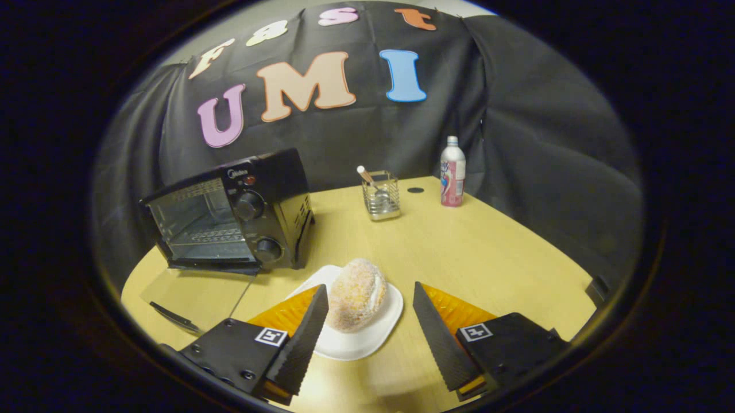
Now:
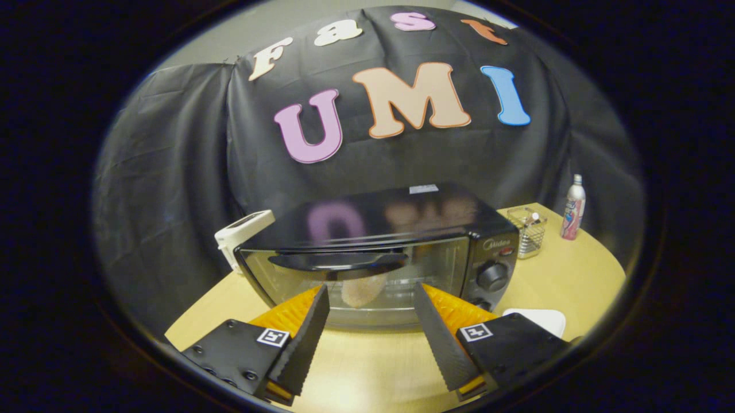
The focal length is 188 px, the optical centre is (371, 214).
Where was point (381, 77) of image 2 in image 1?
[279, 70]
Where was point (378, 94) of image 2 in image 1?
[273, 85]
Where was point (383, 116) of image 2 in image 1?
[274, 103]
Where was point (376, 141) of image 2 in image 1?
[269, 124]
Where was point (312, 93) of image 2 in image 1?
[227, 88]
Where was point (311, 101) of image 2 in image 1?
[225, 95]
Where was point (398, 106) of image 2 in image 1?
[288, 93]
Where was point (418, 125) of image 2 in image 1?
[303, 107]
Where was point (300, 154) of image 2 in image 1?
[212, 139]
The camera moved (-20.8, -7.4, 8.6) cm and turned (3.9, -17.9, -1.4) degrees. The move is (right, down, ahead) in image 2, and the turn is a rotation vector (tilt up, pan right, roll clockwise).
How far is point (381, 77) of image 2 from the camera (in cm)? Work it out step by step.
Same point in image 1: (279, 70)
Lens distortion: too large to triangulate
Depth ~ 48.4 cm
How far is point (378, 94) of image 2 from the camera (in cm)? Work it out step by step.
Same point in image 1: (273, 85)
Lens distortion: too large to triangulate
Depth ~ 51.8 cm
